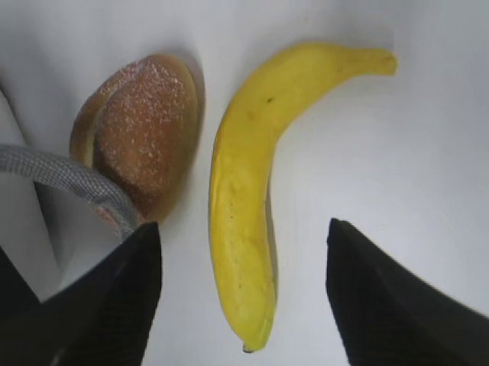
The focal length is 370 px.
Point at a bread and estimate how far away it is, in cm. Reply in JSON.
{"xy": [134, 133], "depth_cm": 20.3}
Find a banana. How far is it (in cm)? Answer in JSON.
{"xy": [280, 89], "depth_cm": 20.6}
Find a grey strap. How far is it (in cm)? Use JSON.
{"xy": [62, 173], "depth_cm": 18.6}
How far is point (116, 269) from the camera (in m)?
0.09
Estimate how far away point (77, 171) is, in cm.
18.9
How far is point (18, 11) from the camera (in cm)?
29.6
